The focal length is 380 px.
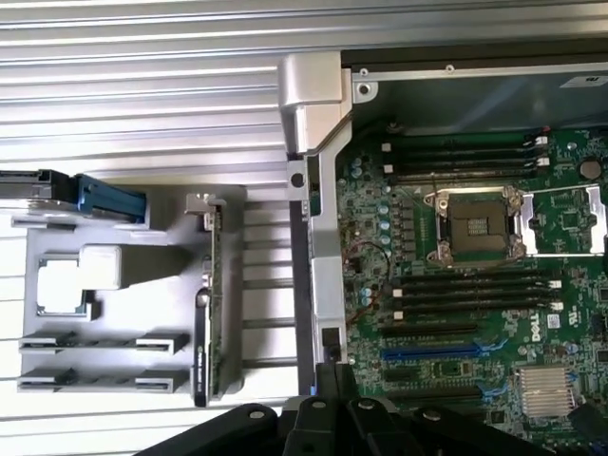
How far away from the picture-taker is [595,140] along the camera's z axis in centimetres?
36.8

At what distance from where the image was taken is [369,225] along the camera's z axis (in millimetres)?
363

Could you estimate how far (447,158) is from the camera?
0.364 m

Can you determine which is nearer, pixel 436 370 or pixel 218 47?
pixel 436 370

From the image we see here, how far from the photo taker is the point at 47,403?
373 mm

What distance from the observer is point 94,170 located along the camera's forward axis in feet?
1.269

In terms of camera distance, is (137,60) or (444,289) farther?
(137,60)

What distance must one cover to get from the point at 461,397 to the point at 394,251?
15.1 centimetres

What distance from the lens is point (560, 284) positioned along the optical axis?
0.342 m

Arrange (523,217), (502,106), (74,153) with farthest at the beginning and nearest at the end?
(74,153), (523,217), (502,106)

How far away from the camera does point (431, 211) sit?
36.5 cm

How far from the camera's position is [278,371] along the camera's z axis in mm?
375

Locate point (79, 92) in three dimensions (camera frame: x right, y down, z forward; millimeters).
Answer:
(-238, -148, 393)

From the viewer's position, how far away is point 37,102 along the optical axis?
0.391 meters

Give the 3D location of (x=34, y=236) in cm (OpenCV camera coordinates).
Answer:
(-27.1, 0.4, 37.4)

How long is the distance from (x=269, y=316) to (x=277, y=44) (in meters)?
0.285

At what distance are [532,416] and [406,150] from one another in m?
0.279

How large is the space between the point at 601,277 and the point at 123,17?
1.838ft

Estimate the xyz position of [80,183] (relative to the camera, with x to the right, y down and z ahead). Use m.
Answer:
(-0.149, -0.033, 0.248)

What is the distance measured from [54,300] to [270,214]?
0.738 ft

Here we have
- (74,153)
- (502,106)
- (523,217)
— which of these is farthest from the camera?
(74,153)

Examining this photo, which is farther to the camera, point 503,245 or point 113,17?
point 113,17

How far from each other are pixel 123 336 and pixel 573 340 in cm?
44.0
